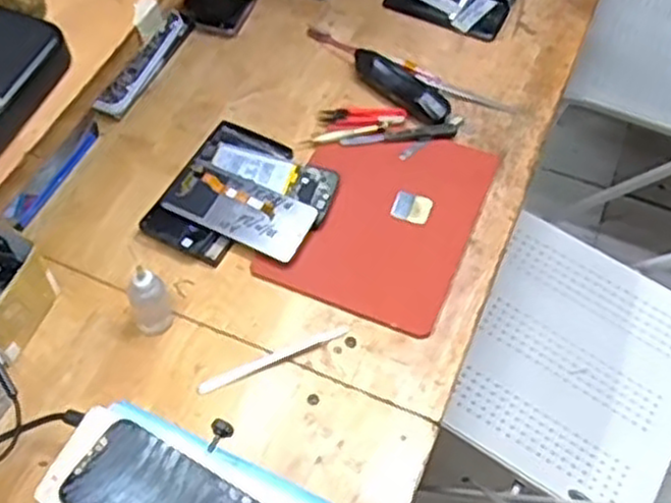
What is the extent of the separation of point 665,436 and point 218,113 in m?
0.709

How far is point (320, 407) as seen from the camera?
0.735 metres

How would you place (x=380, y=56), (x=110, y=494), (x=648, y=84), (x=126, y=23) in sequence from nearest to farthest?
1. (x=126, y=23)
2. (x=110, y=494)
3. (x=380, y=56)
4. (x=648, y=84)

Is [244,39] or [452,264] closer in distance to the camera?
[452,264]

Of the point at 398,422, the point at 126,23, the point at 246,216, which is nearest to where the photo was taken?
the point at 126,23

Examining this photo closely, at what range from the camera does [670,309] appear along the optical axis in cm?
111.8

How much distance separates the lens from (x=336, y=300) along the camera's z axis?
79.4 centimetres

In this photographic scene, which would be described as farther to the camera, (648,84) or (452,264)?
(648,84)

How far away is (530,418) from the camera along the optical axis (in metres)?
1.036

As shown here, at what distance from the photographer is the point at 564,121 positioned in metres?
1.759

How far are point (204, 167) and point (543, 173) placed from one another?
1101 mm

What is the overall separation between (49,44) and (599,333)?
0.902m

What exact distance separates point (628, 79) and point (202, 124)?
0.792m

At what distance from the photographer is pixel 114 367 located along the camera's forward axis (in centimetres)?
75.2

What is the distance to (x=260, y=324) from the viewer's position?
78.2cm

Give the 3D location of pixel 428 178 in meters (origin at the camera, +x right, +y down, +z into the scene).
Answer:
(0.103, -0.081, 0.859)

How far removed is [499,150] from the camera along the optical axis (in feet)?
2.916

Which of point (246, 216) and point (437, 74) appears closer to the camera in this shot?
point (246, 216)

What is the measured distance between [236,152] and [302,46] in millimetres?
197

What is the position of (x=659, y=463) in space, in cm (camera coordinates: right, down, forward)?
(41.7, 27.3, 100.3)

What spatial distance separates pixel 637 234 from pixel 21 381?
4.327 feet

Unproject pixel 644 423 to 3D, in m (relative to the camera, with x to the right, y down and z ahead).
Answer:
(0.410, 0.228, 1.034)

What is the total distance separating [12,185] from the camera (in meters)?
0.390
